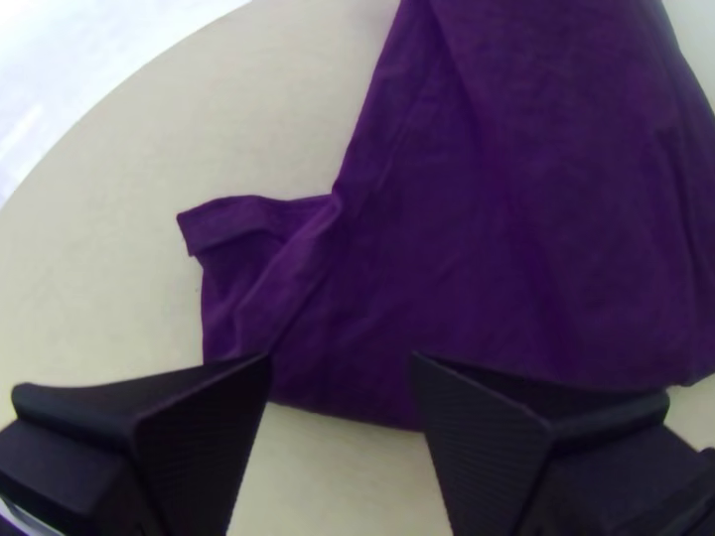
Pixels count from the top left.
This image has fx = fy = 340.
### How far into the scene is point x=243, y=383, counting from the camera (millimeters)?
81 mm.

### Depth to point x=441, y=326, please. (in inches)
5.6 in.

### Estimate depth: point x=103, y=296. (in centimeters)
15.9 cm.

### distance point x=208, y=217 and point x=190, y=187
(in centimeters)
5.9 cm.

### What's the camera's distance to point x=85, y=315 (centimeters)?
15.4 cm.

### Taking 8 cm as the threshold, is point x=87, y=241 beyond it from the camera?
Yes.

